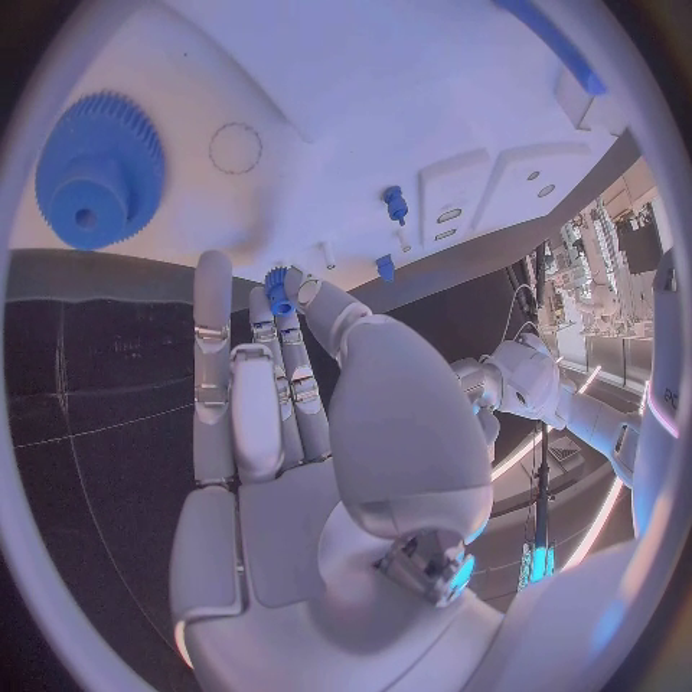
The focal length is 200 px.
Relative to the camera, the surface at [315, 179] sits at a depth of 9.4 cm.
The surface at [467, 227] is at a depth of 17.9 cm.
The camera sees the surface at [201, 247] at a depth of 10.7 cm.
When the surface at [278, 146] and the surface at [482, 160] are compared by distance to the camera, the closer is the surface at [278, 146].
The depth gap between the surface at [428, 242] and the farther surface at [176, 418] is 24.4 cm.
